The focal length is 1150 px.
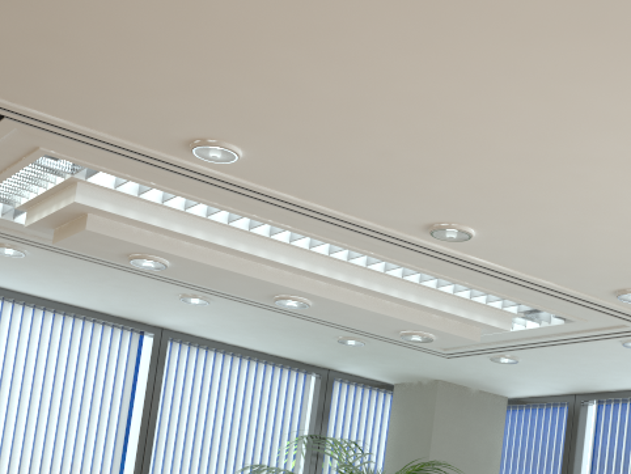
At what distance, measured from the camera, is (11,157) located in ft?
18.2

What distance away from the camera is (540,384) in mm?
9347

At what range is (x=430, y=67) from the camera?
4089mm

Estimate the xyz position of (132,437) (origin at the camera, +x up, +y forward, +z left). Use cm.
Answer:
(-156, 888, 143)

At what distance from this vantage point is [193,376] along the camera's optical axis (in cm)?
932

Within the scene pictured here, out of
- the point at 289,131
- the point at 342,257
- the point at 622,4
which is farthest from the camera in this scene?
the point at 342,257

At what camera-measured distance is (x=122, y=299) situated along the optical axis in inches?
324

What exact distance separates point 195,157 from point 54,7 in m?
1.34

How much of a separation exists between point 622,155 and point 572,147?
0.64ft

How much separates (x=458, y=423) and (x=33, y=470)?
11.8 feet

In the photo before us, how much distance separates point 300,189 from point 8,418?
12.9 ft

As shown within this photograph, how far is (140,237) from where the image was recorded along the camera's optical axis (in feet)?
19.8

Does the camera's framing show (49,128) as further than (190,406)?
No

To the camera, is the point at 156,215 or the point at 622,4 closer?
the point at 622,4

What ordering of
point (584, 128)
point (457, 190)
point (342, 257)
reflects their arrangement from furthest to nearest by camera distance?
point (342, 257), point (457, 190), point (584, 128)

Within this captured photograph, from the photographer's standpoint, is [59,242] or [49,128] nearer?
[49,128]

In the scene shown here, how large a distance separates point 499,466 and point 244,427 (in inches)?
89.9

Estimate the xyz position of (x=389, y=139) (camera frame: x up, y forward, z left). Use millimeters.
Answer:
(376, 4746, -290)

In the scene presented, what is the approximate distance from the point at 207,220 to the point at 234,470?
3829mm

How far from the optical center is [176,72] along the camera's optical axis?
4376 mm

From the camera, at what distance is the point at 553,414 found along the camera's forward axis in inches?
390

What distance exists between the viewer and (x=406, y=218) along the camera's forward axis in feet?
18.6

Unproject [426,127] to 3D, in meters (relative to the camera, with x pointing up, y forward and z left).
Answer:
(0.41, 4.59, -0.42)
